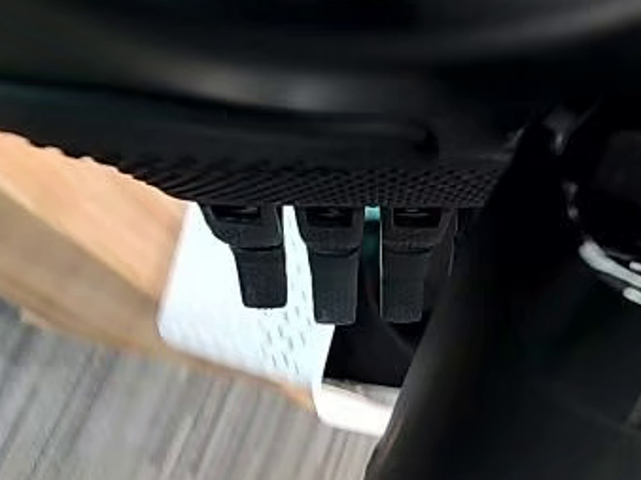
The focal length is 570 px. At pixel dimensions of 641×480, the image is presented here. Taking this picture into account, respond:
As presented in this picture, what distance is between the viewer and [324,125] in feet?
0.211

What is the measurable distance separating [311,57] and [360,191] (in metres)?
0.034

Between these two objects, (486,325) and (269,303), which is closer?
(486,325)

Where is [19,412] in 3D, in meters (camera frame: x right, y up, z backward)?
(-0.378, -0.221, -0.742)

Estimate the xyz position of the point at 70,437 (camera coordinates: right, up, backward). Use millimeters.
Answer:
(-343, -275, -801)

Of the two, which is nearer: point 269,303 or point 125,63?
point 125,63

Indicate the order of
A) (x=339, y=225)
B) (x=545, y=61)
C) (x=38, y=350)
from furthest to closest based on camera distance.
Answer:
(x=38, y=350), (x=339, y=225), (x=545, y=61)

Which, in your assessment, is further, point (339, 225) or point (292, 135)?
point (339, 225)

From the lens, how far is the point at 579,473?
2.45 inches

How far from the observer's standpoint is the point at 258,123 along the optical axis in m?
0.065

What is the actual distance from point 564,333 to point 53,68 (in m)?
0.059

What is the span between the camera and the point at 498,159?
2.81 inches

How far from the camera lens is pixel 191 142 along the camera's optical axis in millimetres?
69

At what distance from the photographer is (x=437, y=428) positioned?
7.3cm

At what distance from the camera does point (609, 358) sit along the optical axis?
0.058 metres

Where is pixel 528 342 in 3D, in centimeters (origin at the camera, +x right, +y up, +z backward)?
(2.4, -1.2, -6.3)

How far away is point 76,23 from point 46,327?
2.575 feet

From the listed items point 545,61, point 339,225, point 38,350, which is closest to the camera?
point 545,61

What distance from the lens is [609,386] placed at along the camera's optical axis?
2.30 inches

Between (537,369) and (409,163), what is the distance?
3.0cm

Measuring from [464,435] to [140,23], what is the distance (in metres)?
0.057

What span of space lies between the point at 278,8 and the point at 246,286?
0.124 meters

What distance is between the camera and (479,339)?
0.222 feet
